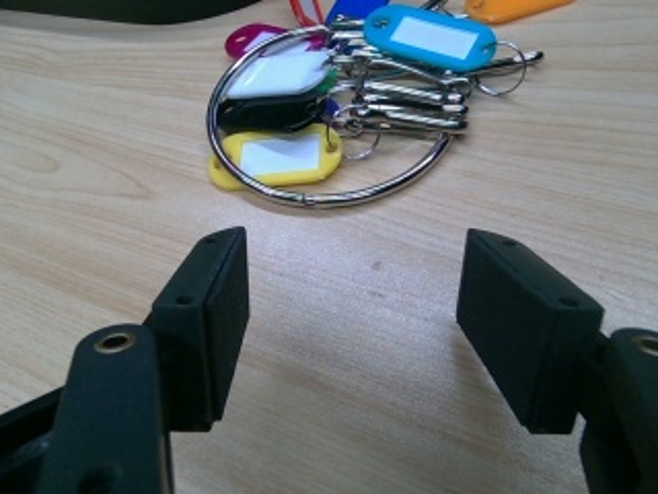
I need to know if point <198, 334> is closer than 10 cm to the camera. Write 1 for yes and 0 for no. 1
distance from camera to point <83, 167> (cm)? 17.1 cm.
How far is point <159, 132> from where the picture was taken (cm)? Point <159, 132> sits about 17.5 cm away.
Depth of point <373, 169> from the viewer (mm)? It's 147 mm away.
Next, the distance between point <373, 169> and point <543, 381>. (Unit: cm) They're about 9.2 cm apart.
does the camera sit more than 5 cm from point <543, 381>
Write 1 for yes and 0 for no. 1
